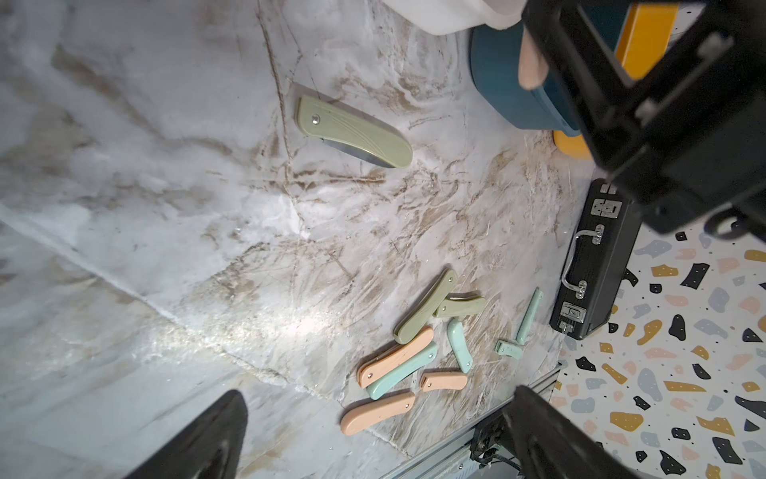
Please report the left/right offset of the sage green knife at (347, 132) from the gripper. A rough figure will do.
left by 2 cm
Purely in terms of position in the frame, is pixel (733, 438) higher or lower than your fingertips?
lower
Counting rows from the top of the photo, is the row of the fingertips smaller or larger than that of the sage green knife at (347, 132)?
larger
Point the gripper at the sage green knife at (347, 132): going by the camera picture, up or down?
up
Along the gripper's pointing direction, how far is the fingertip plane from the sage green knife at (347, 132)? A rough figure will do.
about 14 cm
